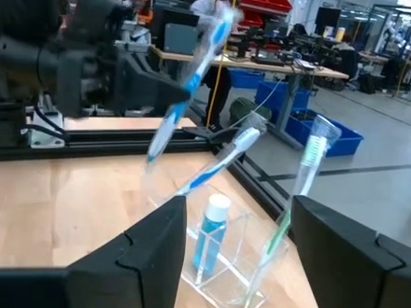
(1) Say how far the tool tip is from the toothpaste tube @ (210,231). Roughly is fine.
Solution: around 0.22 m
